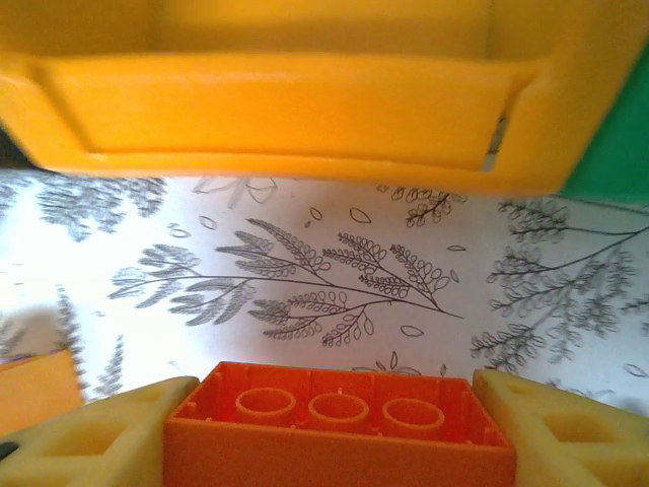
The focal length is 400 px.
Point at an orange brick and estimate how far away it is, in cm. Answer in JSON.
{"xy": [340, 437], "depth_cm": 6.5}
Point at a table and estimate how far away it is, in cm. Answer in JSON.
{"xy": [305, 275], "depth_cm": 12.1}
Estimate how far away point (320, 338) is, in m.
0.120
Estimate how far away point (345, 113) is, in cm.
7.7
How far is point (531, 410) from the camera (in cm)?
7.1
